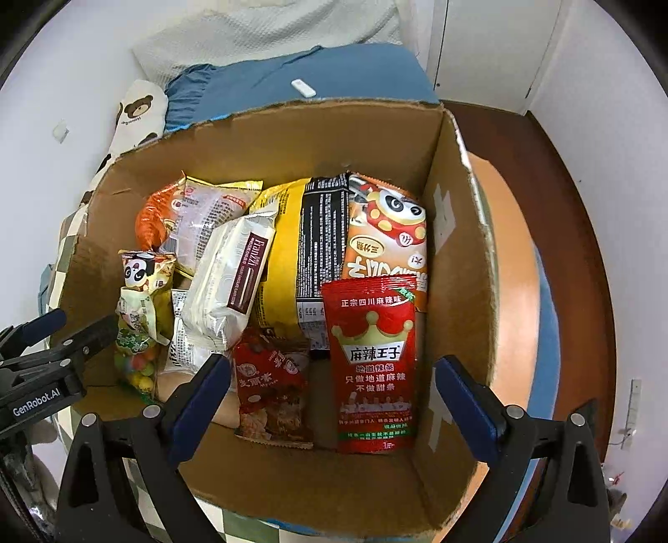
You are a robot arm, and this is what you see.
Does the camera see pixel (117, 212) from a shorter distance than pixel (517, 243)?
No
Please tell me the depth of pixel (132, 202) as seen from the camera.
That's 0.220 m.
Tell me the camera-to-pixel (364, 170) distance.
It's about 0.197 m away.
